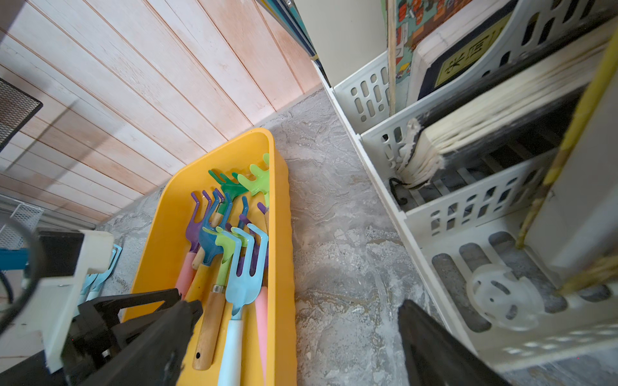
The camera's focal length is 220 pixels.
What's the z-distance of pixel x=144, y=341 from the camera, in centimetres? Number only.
7.2

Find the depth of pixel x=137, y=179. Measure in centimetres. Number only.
59.6

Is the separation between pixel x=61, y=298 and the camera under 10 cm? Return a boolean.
False

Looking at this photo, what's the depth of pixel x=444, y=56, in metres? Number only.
0.149

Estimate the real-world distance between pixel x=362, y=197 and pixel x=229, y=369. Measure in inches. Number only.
8.9

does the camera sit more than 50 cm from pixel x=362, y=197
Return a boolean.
False

